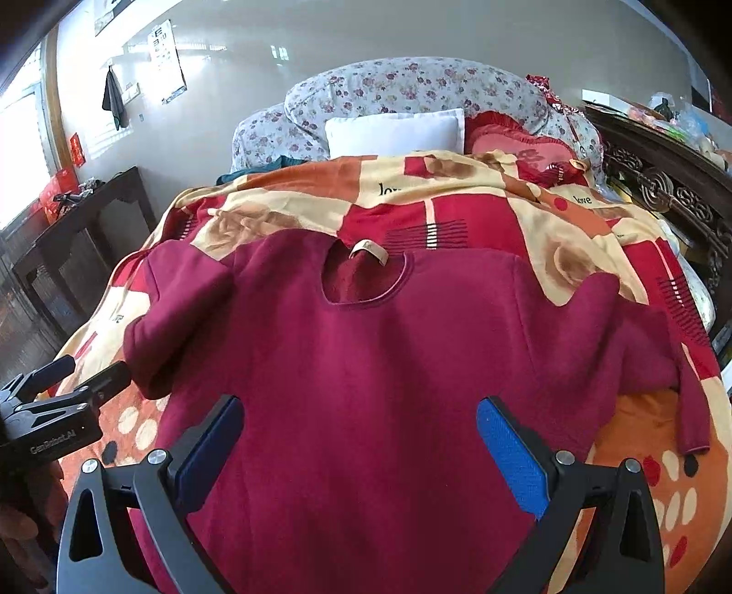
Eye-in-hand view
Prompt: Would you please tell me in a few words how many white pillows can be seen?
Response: Just one white pillow.

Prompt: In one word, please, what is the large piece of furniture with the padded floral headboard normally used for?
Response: Sleeping

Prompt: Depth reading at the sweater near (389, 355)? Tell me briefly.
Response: 7.9 inches or so.

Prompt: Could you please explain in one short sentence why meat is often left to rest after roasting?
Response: Resting helps the meat keep its juices when it is sliced.

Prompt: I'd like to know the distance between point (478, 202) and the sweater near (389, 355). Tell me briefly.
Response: It comes to 11.5 inches.

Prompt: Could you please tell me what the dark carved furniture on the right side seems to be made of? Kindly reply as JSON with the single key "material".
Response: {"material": "wood"}

